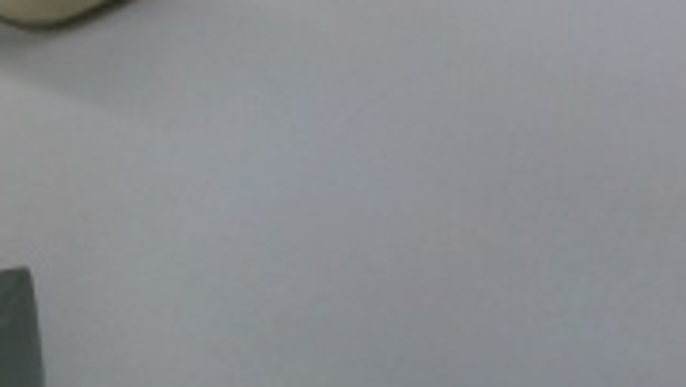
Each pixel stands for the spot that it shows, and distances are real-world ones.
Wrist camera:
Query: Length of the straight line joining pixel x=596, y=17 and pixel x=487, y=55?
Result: Roughly 55 millimeters.
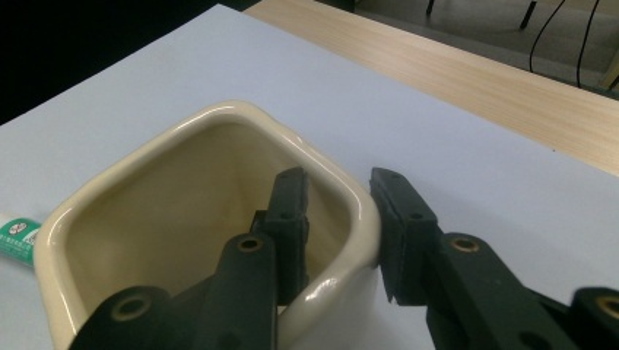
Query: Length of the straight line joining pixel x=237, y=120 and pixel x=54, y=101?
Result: Roughly 331 millimeters.
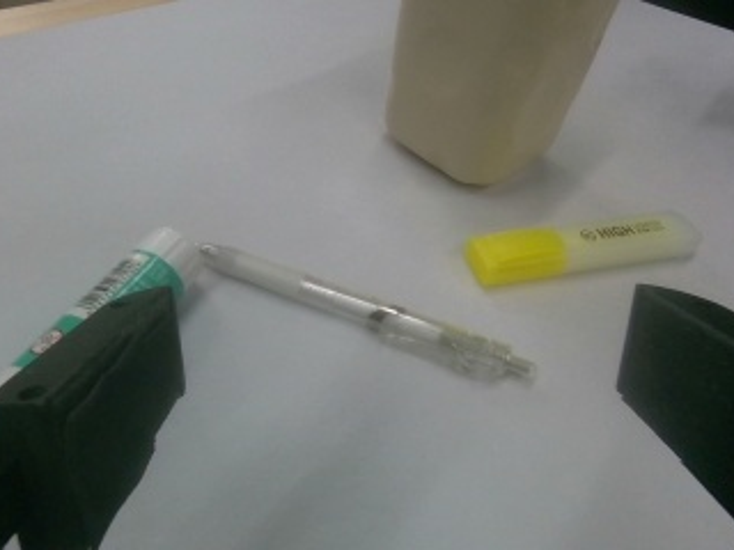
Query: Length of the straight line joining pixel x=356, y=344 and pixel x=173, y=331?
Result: Roughly 113 millimeters.
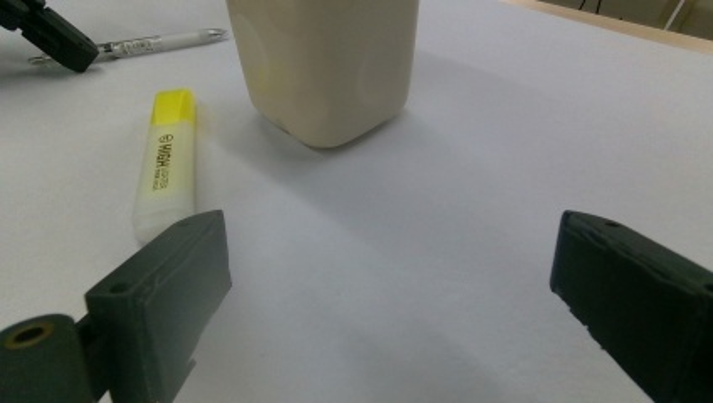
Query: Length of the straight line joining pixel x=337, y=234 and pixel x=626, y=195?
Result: Roughly 146 millimeters.
